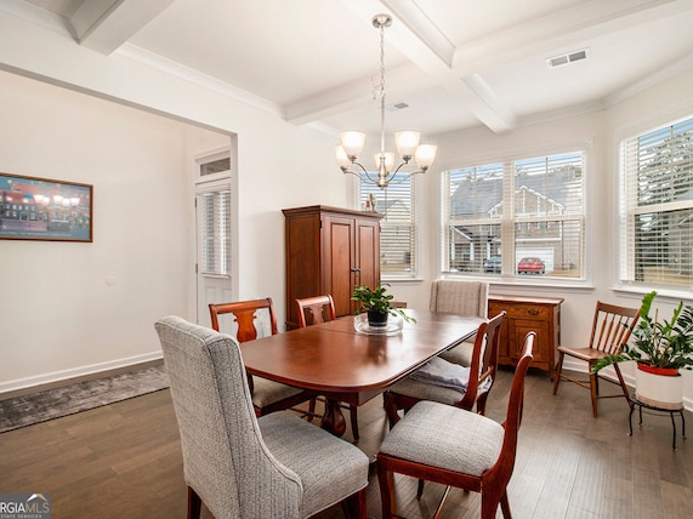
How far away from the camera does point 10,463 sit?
2.41 meters

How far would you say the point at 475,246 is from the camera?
482cm

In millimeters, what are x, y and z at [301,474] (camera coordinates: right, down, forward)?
(-156, 761, 1337)

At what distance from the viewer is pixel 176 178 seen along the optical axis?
191 inches

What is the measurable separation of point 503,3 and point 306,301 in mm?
2382

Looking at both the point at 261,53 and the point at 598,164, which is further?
the point at 598,164

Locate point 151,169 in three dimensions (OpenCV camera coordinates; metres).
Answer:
(-2.33, -1.08, 4.61)

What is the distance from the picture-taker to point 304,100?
3900 mm

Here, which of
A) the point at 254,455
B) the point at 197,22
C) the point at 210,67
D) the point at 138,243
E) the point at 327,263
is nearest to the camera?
the point at 254,455

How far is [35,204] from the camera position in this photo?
3783 millimetres

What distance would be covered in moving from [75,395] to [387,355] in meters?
3.21

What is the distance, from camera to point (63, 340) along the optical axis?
3.95 meters

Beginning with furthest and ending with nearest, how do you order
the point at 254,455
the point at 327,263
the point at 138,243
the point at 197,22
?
the point at 138,243, the point at 327,263, the point at 197,22, the point at 254,455

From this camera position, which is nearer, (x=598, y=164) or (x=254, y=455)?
(x=254, y=455)

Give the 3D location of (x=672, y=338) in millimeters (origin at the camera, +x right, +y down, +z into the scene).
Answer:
(2248, 547, 2498)

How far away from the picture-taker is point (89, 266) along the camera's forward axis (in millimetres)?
4138

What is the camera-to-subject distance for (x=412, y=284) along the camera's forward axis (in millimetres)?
5131

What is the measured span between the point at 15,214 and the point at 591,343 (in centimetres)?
548

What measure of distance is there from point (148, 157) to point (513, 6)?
4.09 metres

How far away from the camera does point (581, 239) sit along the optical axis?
160 inches

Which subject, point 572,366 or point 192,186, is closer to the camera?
point 572,366

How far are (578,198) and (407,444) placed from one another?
12.4 ft

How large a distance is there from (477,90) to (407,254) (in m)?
2.36
